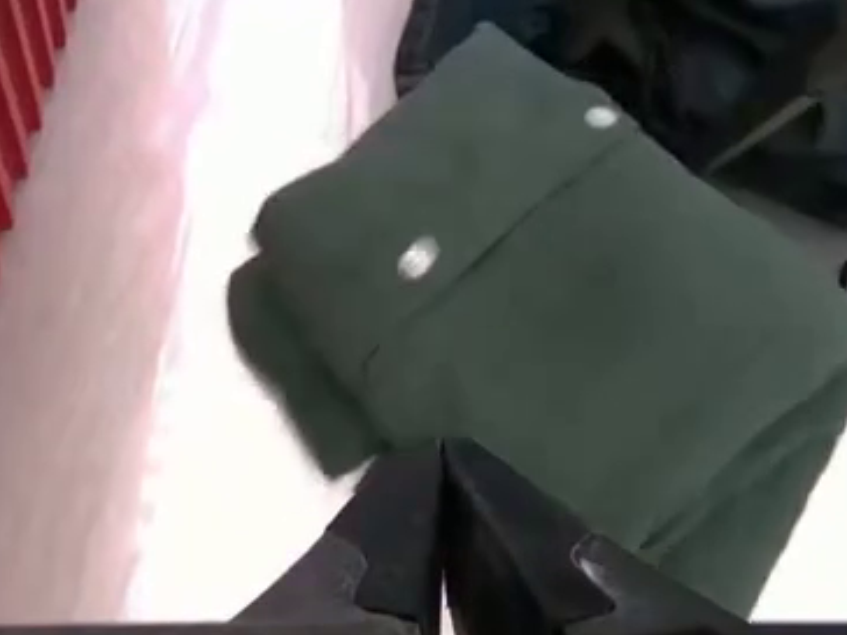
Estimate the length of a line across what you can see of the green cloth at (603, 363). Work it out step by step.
Real size ≈ 23.5 cm
Edges: (295, 181), (810, 486)
Apparent size = √((810 − 295)² + (486 − 181)²) = 599 px
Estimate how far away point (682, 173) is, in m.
0.29
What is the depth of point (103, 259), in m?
0.34
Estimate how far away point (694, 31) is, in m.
0.35
